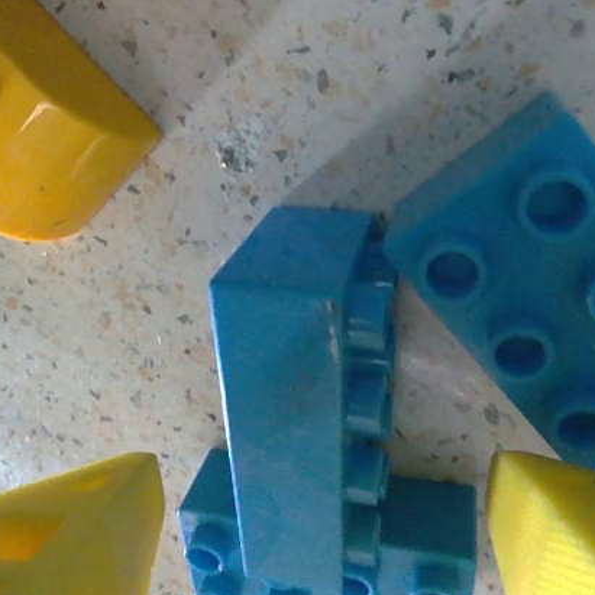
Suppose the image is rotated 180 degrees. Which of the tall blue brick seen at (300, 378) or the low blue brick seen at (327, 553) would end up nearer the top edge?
the low blue brick

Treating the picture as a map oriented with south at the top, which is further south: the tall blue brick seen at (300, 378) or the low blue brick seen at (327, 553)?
the tall blue brick

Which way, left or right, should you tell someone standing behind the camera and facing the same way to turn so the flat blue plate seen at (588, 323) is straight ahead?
right

